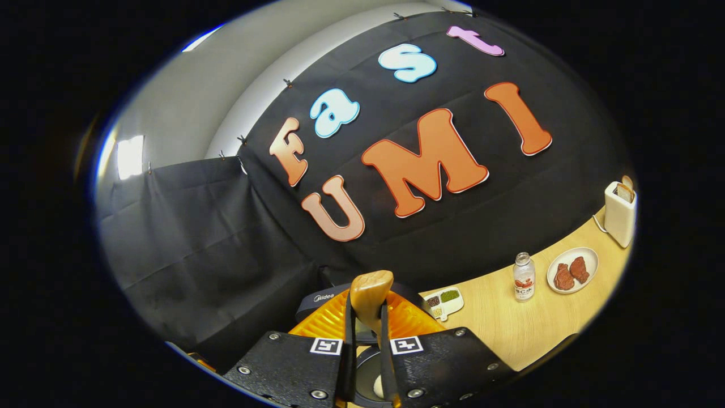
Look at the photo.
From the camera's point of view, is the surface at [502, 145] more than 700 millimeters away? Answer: No.
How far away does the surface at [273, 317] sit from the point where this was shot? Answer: It's 560 millimeters away.
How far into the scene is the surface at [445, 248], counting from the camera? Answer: Its depth is about 600 millimeters.
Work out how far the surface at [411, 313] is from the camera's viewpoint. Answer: That's 95 millimeters.
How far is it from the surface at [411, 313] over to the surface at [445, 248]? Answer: 577 millimeters
